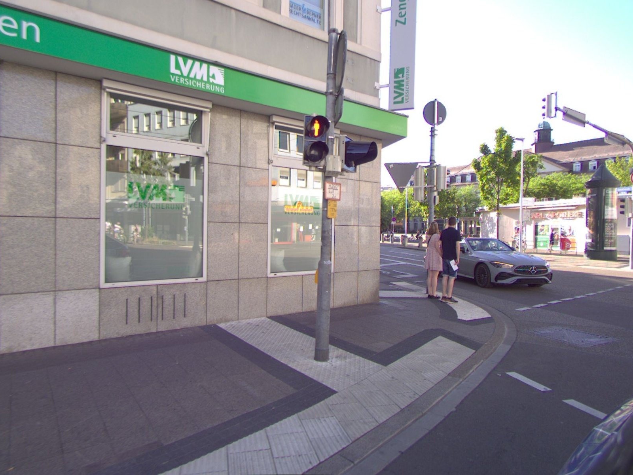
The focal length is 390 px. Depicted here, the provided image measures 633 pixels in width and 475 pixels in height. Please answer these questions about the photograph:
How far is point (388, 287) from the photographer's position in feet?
34.2

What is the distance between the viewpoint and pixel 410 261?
20.0m

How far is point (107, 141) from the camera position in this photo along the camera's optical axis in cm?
492

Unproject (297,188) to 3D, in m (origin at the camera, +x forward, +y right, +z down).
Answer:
(6.90, -0.34, -0.83)

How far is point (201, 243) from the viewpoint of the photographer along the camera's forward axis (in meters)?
5.84

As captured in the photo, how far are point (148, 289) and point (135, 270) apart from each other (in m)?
0.31

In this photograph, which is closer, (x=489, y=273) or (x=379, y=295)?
(x=379, y=295)

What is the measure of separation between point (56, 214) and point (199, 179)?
6.38 ft

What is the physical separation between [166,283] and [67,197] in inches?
65.2

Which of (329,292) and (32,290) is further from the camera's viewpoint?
(329,292)

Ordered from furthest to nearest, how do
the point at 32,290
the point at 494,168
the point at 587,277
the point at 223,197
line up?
the point at 494,168, the point at 587,277, the point at 223,197, the point at 32,290

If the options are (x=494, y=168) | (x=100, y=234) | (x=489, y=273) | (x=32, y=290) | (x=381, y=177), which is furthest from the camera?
(x=494, y=168)

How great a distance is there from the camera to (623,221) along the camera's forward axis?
28269mm

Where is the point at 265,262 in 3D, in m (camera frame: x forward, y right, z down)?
(6.48, -0.85, 0.39)

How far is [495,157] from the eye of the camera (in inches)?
1050

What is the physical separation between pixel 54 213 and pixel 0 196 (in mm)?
550

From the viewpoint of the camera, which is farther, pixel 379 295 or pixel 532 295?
pixel 532 295

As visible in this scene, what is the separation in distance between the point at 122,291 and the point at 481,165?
2809 cm

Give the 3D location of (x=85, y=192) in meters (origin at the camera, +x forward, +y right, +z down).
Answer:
(4.79, -2.93, -0.54)

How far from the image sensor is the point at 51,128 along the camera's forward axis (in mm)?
4522

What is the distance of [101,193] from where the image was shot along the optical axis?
4862mm

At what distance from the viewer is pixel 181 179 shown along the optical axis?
5.57 m

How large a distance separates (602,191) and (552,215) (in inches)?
479
